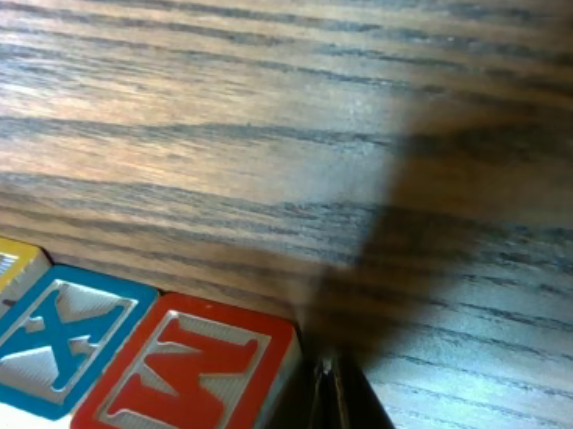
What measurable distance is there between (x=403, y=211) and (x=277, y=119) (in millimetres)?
20

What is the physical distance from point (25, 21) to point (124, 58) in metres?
0.015

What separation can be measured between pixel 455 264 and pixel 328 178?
0.067 ft

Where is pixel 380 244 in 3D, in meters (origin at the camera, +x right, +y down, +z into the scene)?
(0.013, 0.004, 0.070)

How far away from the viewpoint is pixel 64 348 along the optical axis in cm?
9.8

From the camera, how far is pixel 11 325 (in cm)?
10.4

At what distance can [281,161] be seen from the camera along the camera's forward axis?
0.067 meters

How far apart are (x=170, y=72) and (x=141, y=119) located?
11 mm

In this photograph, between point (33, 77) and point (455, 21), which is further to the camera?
point (33, 77)

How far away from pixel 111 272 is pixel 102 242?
0.010 meters

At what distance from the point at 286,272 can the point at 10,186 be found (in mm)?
58

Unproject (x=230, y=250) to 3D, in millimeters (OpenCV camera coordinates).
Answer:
(-9, 6, 86)

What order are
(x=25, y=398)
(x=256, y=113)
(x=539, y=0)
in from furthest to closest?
(x=25, y=398) → (x=256, y=113) → (x=539, y=0)

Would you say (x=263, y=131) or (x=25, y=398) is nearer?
(x=263, y=131)

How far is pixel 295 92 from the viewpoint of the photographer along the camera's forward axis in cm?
5.8

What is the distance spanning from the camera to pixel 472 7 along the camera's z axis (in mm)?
44

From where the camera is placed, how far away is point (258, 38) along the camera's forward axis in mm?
55

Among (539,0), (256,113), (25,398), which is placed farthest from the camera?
(25,398)

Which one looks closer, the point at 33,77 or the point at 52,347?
the point at 33,77

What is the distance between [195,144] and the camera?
2.81 inches

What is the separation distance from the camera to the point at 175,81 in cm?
6.5

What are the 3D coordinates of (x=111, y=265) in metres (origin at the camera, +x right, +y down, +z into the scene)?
(-0.036, 0.010, 0.107)

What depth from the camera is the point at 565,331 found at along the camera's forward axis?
0.217ft
